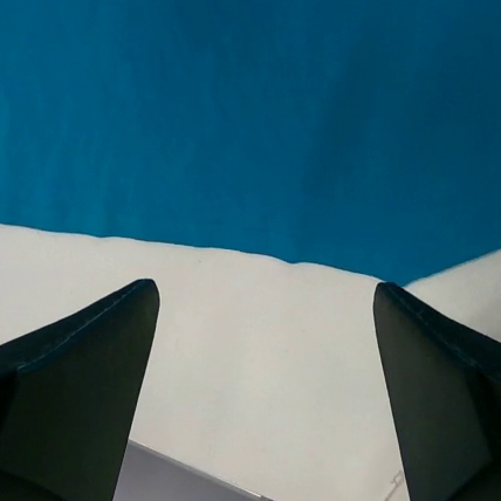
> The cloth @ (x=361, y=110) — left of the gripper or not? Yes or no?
no
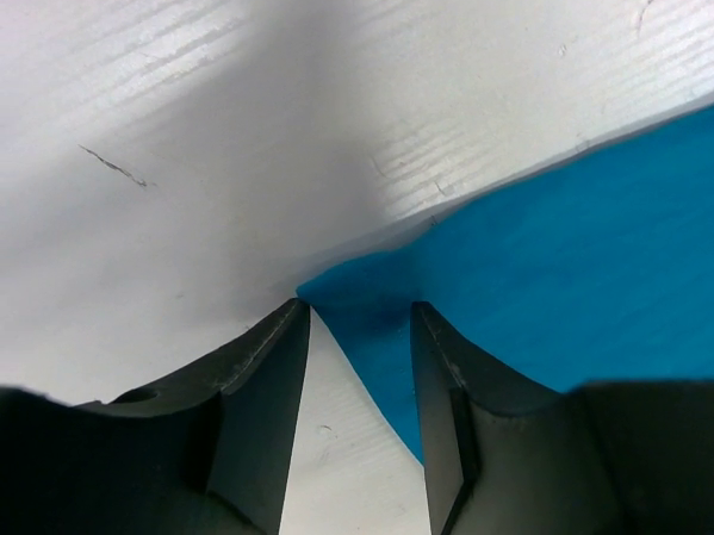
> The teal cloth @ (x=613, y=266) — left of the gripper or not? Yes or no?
no
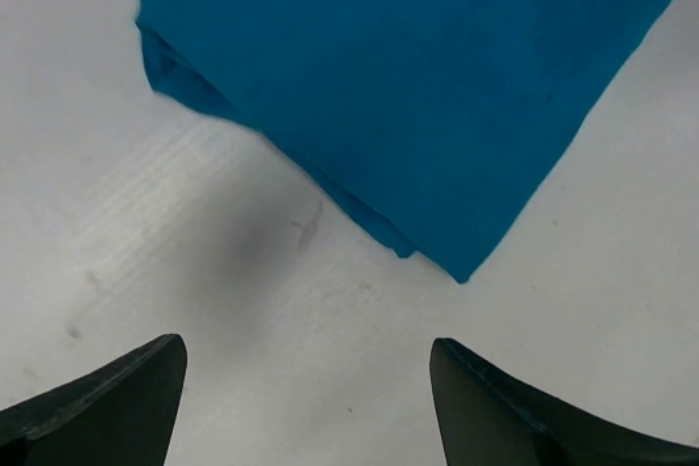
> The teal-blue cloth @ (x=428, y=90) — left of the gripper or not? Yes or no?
no
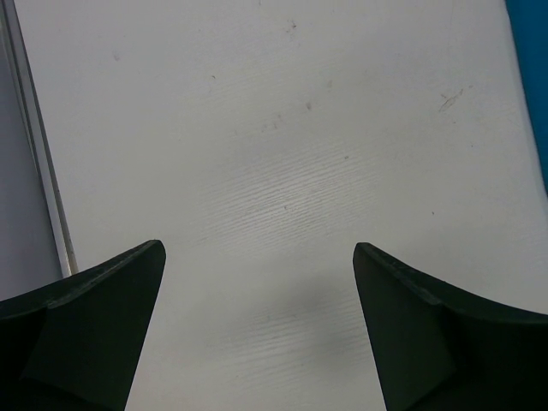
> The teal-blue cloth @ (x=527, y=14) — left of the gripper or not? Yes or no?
no
